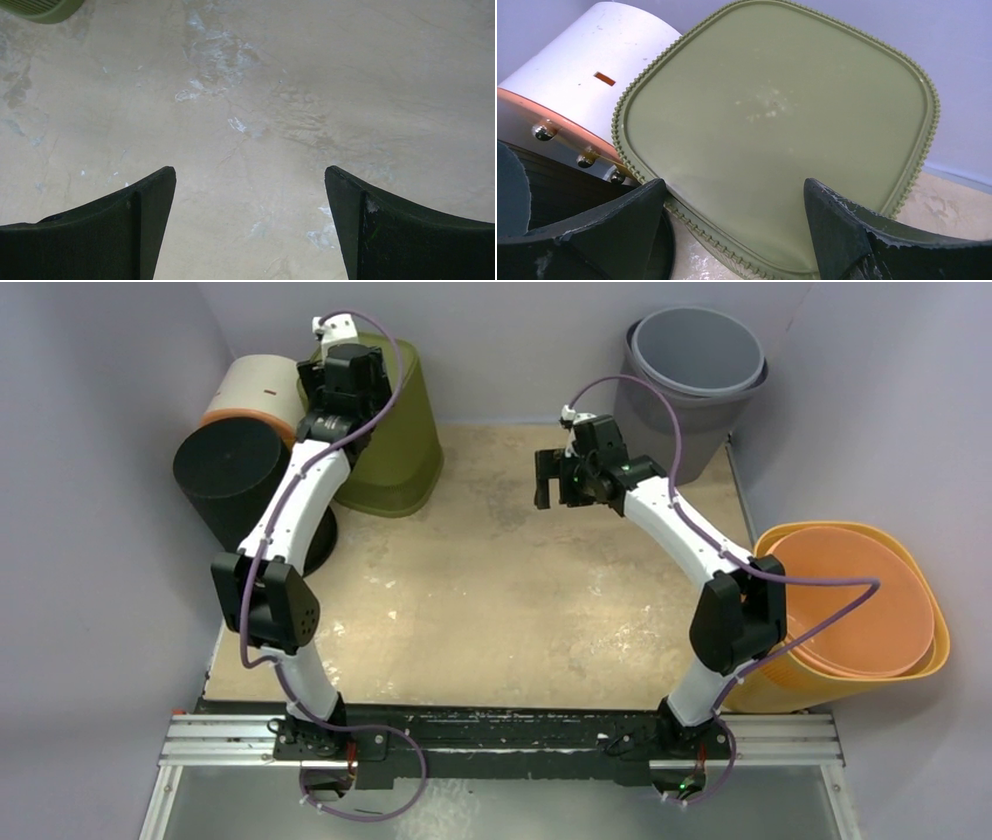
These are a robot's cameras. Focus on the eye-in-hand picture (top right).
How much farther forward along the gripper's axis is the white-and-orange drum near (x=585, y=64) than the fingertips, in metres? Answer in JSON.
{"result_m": 0.154}

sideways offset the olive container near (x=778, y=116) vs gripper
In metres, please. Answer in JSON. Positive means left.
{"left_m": -0.028}

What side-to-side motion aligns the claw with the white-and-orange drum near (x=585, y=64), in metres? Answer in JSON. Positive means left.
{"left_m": 0.163}

